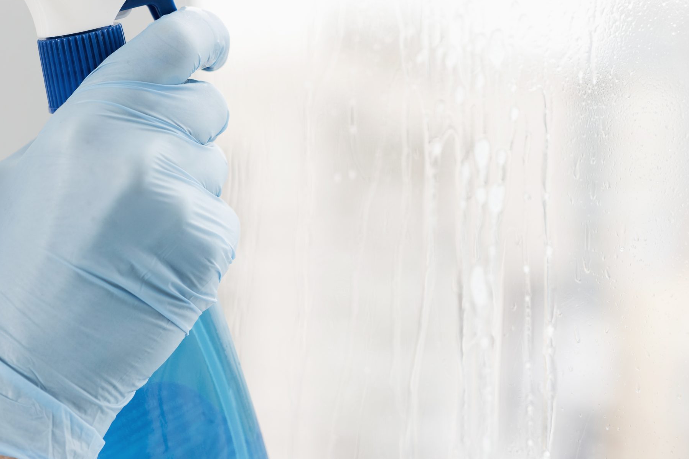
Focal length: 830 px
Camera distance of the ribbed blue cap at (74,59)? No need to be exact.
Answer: Around 0.29 m.
